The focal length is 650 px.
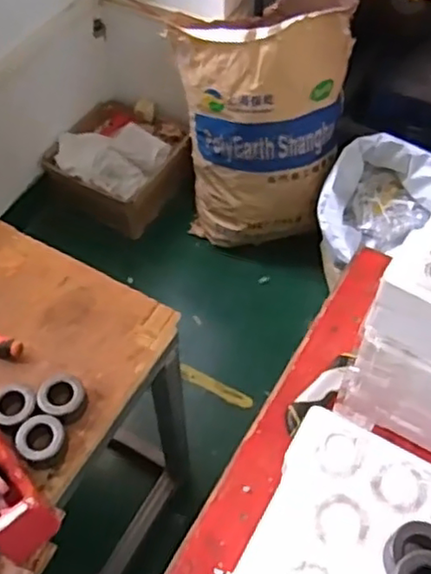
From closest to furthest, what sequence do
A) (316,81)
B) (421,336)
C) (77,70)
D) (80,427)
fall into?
(421,336) → (80,427) → (316,81) → (77,70)

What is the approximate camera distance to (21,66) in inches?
60.99

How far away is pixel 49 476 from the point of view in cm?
84.5

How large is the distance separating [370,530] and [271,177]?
1.05 m

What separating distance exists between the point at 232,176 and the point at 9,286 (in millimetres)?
761

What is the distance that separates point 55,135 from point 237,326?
740 millimetres

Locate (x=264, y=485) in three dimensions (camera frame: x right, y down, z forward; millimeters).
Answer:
(60, 243, 800)

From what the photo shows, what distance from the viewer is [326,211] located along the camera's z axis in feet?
5.00

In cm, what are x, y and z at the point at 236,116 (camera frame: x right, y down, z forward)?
(4.8, -38.9, 145.9)

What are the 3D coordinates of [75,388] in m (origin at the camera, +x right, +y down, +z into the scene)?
(-0.187, 0.135, 0.871)

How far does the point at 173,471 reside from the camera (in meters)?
1.41

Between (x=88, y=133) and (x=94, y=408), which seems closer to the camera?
(x=94, y=408)

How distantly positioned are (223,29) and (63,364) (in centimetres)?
81.1

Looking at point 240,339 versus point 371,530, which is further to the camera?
point 240,339

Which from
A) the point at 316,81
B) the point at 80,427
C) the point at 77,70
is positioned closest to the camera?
the point at 80,427

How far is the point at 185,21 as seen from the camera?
4.784 feet

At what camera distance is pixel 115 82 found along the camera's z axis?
81.82 inches

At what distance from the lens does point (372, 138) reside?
59.82 inches

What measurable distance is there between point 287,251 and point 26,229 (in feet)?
2.39

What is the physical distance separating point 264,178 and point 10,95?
0.65 metres

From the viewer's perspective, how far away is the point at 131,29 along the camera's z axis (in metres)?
1.98

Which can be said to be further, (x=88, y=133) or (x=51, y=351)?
(x=88, y=133)

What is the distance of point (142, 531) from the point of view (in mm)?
1369
